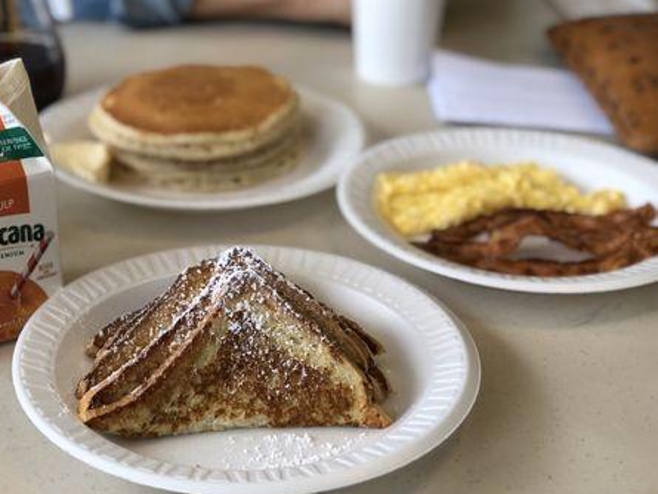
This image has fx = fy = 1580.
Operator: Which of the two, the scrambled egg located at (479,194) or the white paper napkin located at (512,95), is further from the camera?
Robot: the white paper napkin
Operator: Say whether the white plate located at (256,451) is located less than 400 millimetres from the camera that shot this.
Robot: no
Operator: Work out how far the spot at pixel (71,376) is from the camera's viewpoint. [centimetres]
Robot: roughly 78.6 centimetres
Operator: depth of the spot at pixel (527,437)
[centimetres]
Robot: roughly 77.6 centimetres
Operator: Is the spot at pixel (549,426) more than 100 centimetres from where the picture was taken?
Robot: no
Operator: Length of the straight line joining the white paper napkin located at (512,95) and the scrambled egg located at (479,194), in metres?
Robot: roughly 0.210 metres
